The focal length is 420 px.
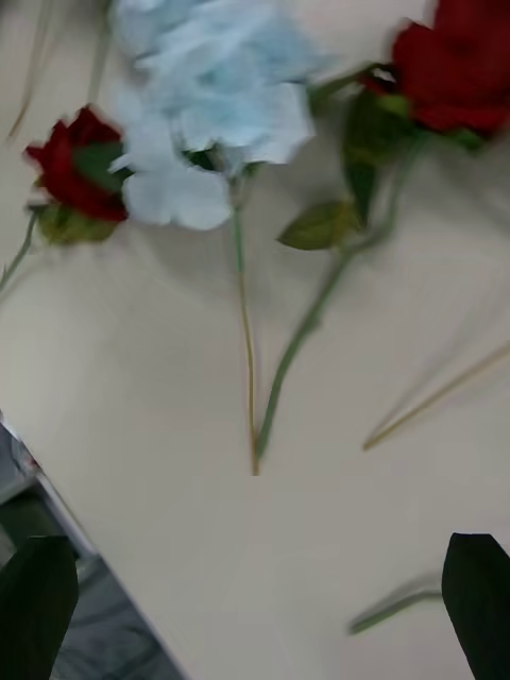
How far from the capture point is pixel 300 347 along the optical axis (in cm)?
30.5

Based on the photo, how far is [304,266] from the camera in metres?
0.300

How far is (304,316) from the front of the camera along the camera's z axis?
30.2cm

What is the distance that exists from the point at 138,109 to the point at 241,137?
0.210 feet

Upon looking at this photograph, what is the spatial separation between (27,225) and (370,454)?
0.407 m

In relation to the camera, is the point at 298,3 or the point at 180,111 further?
the point at 298,3

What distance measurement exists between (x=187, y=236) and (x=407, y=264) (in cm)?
17.5

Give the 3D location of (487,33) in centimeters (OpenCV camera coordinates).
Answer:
(10.4, -13.5, 18.1)

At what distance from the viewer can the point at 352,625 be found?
0.297 meters

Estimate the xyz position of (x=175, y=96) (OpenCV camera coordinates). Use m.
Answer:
(-0.038, -0.127, 0.214)

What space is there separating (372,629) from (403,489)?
0.107m

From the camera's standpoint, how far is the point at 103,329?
395mm

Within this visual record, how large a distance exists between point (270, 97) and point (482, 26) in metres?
0.096

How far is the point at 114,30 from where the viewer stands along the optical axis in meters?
0.370

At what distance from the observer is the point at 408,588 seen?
0.912 feet

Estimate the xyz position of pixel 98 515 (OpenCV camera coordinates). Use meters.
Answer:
(-0.151, 0.174, 0.414)

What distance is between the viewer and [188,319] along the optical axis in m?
0.349

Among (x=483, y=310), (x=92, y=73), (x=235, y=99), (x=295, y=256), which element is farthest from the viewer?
(x=92, y=73)

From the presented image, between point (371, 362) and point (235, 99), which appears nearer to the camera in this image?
point (235, 99)

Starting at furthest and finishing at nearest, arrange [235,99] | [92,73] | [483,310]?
[92,73], [483,310], [235,99]

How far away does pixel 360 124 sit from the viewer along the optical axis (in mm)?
262

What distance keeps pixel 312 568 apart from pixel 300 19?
39.8 centimetres
